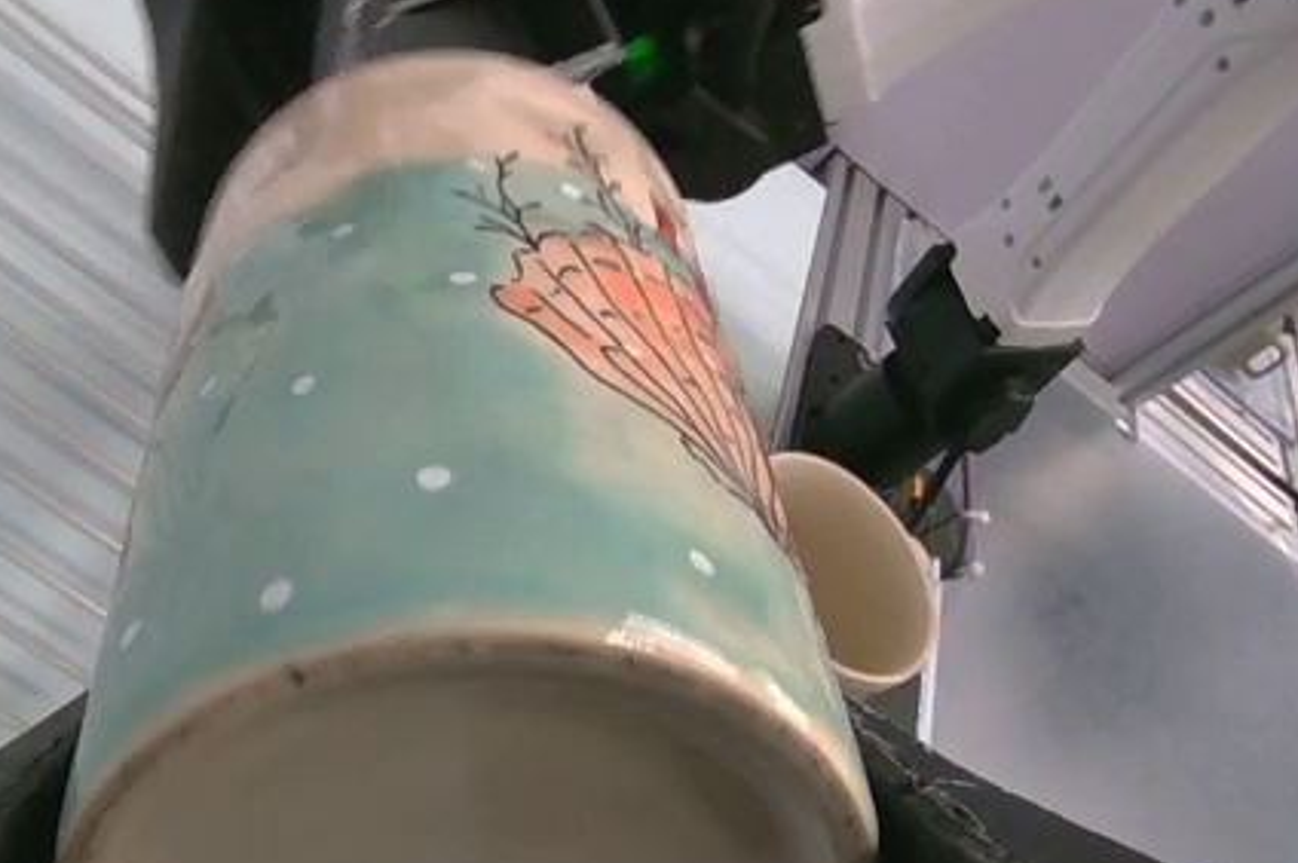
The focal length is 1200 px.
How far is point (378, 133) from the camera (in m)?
0.15
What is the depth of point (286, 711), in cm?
9.5
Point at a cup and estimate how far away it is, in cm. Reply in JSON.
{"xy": [469, 824], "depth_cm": 10.2}
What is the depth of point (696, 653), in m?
0.10
